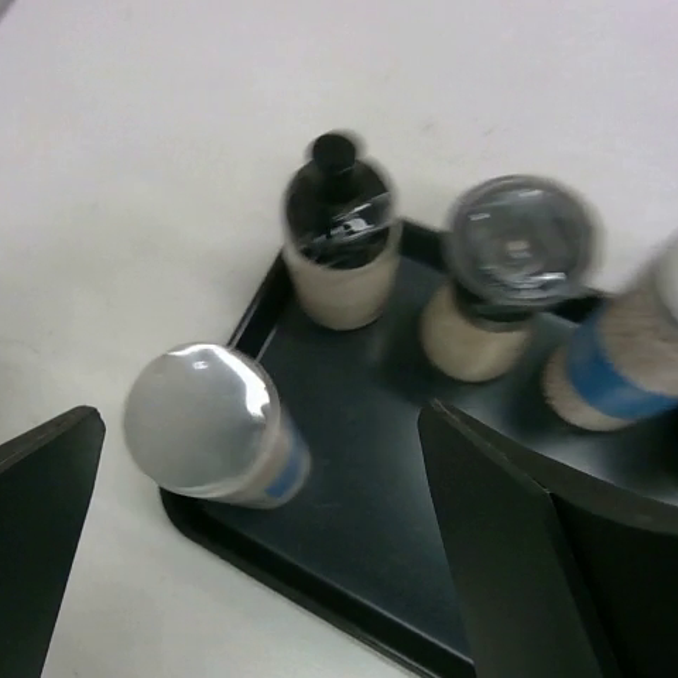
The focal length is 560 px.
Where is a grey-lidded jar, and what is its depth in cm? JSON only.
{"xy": [519, 243], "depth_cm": 23.3}
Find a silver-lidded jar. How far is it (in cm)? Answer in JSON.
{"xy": [211, 431], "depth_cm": 20.4}
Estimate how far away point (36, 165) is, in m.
0.459
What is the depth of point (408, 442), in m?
0.341
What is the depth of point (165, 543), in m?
0.344
